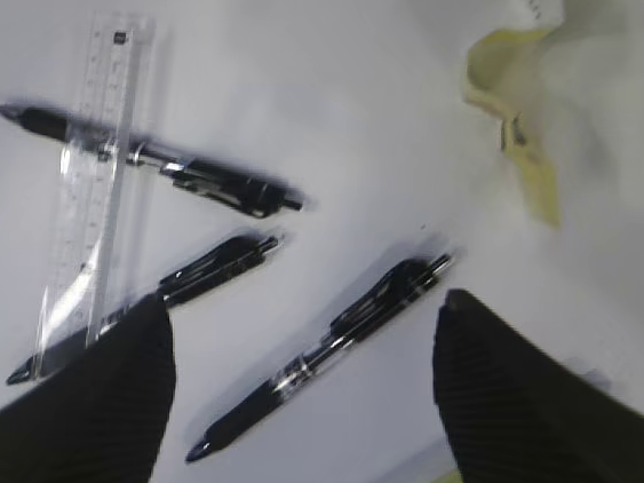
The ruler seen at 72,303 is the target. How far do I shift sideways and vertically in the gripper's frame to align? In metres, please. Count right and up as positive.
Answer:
(-0.106, -0.087)
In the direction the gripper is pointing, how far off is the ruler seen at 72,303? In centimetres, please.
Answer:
12.5
